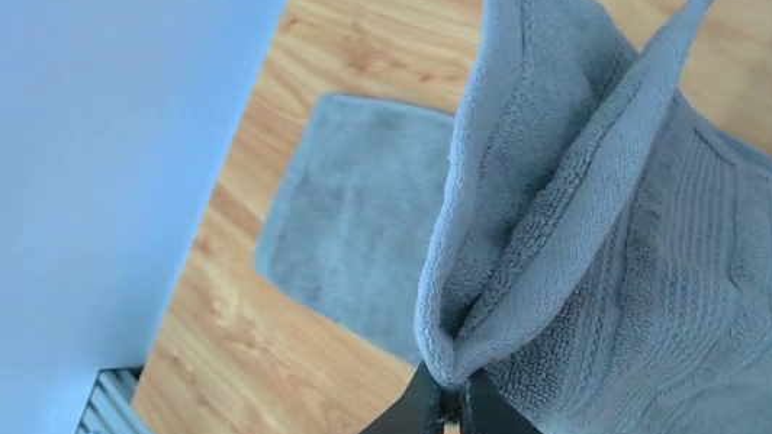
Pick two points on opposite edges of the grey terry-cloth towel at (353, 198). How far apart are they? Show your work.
Actual span ≈ 17.7 cm
Edges: (335, 321), (368, 99)
Apparent span = √((368 - 335)² + (321 - 99)²) = 224 px
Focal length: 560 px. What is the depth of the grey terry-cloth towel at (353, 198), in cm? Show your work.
Distance = focal length · actual span / apparent span = 560 · 17.7 / 224 = 44.2 cm
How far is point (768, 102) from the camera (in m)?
0.30
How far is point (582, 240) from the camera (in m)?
0.14
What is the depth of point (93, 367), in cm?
61.8
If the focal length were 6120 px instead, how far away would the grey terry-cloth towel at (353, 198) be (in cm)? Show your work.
Distance = focal length · actual span / apparent span = 6120 · 17.7 / 224 = 483.6 cm
